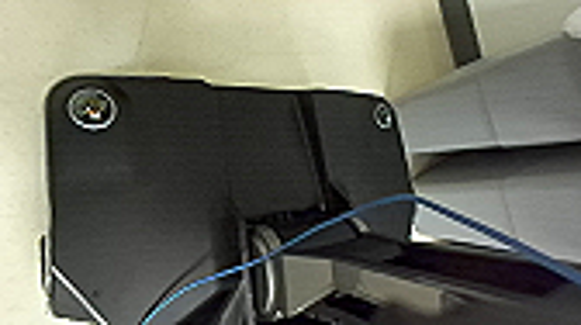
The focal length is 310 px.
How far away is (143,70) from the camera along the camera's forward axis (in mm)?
726

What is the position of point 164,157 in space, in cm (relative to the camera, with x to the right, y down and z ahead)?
(-18.1, -0.7, 45.1)

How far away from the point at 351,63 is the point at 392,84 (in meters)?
0.197

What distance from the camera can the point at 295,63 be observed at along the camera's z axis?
37.43 inches

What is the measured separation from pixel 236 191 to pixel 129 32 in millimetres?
492

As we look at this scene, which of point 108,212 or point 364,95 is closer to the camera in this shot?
point 108,212

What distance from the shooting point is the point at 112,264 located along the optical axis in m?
0.402

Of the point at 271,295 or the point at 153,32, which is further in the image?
the point at 153,32

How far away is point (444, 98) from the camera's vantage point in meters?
0.887

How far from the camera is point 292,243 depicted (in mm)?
383

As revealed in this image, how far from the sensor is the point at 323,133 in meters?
0.596

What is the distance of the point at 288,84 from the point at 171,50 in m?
0.334

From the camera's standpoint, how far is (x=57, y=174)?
0.391 meters

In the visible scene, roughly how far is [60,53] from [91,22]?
97 mm

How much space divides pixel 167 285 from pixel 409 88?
3.546 feet

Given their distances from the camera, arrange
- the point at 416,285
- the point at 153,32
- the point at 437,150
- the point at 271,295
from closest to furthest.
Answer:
1. the point at 416,285
2. the point at 271,295
3. the point at 153,32
4. the point at 437,150

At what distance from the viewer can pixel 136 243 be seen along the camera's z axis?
1.369ft

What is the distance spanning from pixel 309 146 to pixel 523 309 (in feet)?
1.439

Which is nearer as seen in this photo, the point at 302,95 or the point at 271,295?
the point at 271,295

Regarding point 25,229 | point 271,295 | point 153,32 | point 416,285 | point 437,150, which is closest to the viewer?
point 416,285

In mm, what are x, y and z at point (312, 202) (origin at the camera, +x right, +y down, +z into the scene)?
(42, 74, 582)

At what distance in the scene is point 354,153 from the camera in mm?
625

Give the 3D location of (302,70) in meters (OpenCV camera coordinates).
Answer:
(0.038, -0.280, 0.961)
